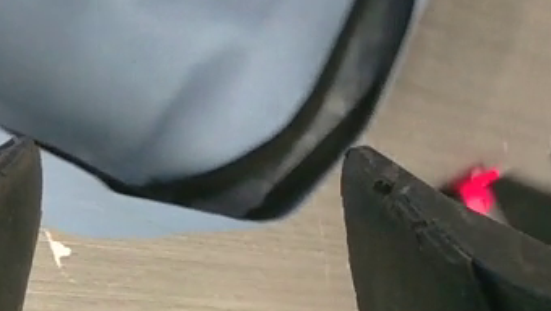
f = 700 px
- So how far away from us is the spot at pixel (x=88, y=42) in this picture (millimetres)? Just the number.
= 265
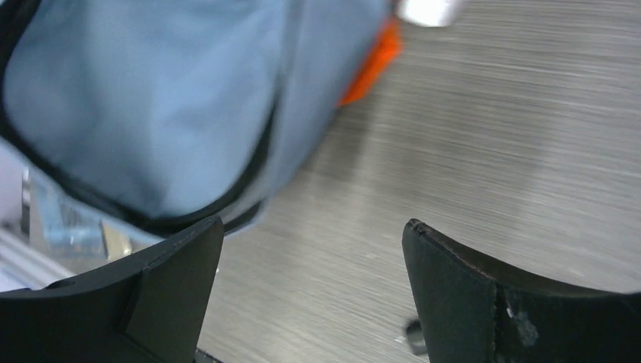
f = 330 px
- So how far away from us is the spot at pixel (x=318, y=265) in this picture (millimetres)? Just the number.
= 285
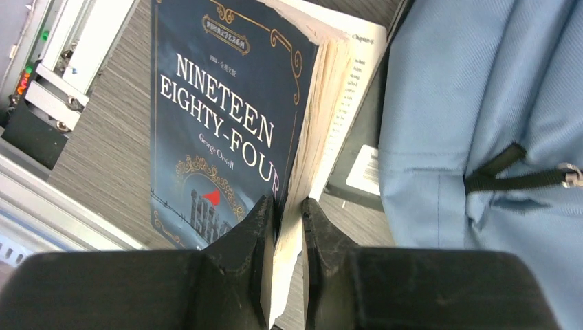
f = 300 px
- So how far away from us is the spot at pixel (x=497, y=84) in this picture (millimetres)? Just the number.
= 164
